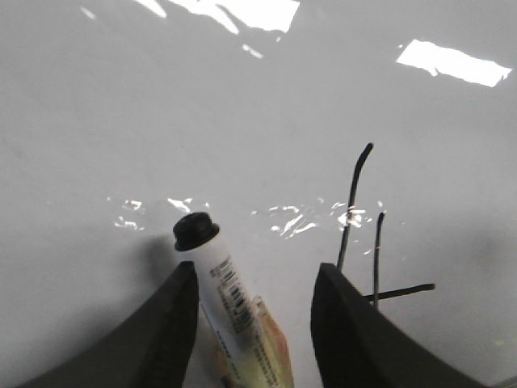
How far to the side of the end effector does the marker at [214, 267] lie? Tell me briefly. Probably 14 mm to the left.
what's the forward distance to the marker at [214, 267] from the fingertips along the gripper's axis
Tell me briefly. Estimated 13 mm.
